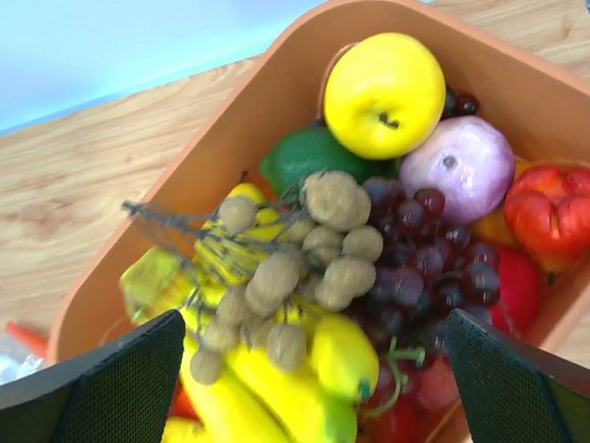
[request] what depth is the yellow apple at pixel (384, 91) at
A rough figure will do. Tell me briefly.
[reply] Depth: 26 cm.
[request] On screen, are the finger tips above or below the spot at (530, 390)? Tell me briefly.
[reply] The finger tips appear above the spot at (530, 390) in the image.
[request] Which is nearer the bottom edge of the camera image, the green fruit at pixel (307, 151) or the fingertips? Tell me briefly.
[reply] The fingertips are nearer the bottom of the camera image than the green fruit at pixel (307, 151).
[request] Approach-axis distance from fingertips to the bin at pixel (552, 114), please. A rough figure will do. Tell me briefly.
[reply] Around 18 cm to go.
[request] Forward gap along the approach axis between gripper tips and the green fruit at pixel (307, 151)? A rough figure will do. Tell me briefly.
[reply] 18 cm forward.
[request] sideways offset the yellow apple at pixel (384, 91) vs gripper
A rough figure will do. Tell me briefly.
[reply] Around 4 cm right.
